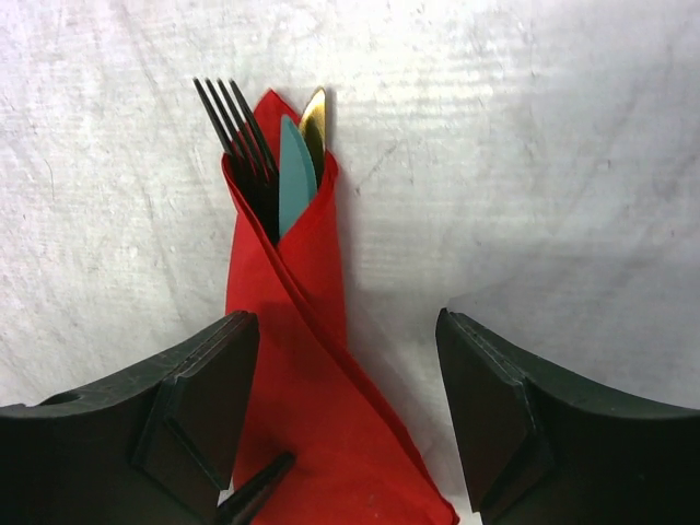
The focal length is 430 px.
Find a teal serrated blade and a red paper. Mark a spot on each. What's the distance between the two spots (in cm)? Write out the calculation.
Teal serrated blade: pixel (298, 175), depth ≈ 14.5 cm
Red paper: pixel (317, 409), depth ≈ 16.6 cm
Difference in the image plane ≈ 8.6 cm
Depth difference = 16.6 - 14.5 = 2.1 cm
Total distance = √(difference in the image plane² + depth difference²) = √(8.6² + 2.1²) = 8.9 cm
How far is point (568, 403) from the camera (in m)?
0.068
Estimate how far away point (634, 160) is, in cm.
11.5
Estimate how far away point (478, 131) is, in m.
0.129
